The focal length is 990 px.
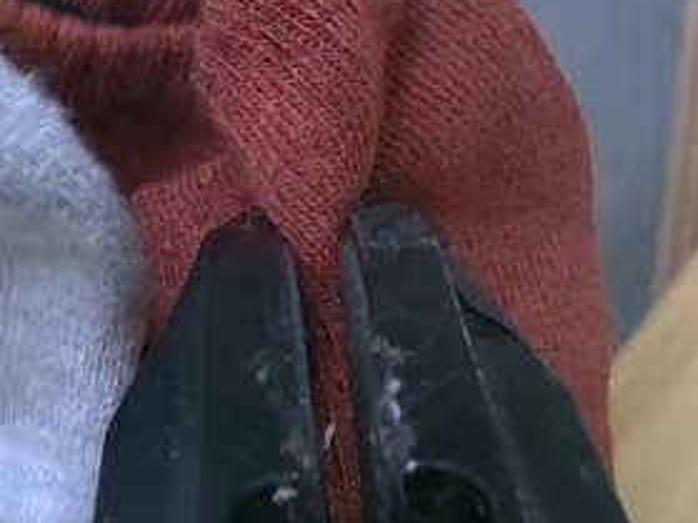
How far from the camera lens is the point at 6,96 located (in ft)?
0.264

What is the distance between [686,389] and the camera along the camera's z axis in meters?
0.288

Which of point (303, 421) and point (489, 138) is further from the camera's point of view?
point (489, 138)

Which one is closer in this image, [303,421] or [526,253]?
[303,421]

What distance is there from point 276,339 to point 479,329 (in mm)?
16

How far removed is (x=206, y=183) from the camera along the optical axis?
9.9 centimetres

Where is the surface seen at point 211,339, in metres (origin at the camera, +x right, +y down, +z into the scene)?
(-0.010, 0.006, 0.074)

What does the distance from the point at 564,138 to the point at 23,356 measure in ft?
0.236

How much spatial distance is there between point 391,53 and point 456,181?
1.7 centimetres

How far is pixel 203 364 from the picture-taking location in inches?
2.83

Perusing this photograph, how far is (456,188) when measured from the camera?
0.360 ft

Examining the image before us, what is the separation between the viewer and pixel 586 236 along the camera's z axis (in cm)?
13.0

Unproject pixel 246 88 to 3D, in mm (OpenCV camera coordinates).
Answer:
(-9, -16, 89)

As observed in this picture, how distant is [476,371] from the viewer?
73 millimetres

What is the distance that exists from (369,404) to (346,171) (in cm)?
2.8

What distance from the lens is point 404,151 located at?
0.103m
